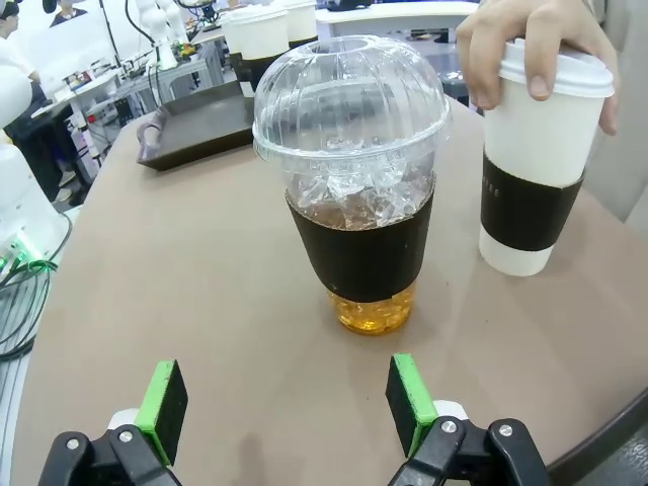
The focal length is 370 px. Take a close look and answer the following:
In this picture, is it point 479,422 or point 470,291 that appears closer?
point 479,422

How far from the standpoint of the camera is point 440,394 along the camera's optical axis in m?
0.203

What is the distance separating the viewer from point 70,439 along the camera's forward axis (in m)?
0.071

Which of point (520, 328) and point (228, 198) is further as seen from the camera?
point (228, 198)

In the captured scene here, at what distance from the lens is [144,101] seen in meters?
2.090

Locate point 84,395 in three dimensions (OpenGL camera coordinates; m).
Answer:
(-0.189, -0.113, -0.229)

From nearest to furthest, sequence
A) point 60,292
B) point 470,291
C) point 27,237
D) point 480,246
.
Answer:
point 470,291 → point 480,246 → point 60,292 → point 27,237

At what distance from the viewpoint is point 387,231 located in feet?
0.544

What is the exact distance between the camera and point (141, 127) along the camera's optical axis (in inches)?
21.66

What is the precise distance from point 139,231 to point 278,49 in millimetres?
339

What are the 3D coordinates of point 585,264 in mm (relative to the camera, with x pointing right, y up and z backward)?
(219, -11, -253)

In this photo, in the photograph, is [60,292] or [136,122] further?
[136,122]

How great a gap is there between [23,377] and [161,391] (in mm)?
549

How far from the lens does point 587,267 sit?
250mm

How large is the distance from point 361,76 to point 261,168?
32.0 cm

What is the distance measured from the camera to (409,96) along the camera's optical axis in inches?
5.18

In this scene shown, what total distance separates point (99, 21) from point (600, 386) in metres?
2.688

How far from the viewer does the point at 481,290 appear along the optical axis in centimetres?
25.5

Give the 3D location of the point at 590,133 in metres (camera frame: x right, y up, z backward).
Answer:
(0.161, 0.072, -0.171)

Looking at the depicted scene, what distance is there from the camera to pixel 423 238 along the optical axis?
0.194 metres

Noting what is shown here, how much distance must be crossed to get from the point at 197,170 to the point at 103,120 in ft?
8.800

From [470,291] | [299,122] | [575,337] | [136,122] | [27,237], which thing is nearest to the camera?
[299,122]

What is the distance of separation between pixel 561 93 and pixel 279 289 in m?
0.238
